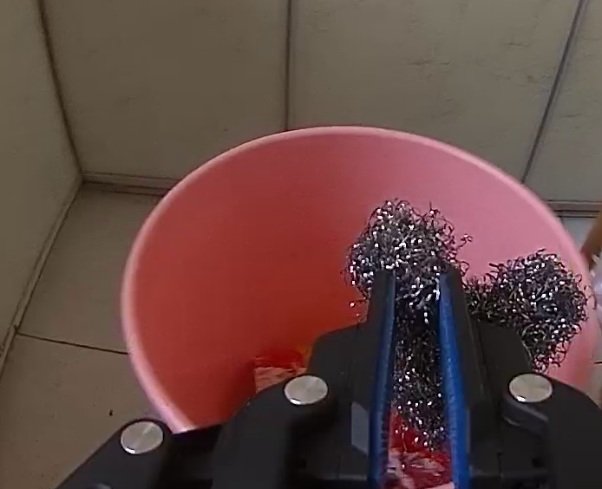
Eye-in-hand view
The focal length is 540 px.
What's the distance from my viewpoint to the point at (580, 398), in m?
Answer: 0.073
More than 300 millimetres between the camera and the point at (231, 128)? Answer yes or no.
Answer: Yes
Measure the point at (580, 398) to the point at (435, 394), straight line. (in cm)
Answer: 5.7
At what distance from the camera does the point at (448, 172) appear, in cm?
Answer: 30.7
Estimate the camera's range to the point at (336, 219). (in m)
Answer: 0.350
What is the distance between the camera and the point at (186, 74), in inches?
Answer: 29.2
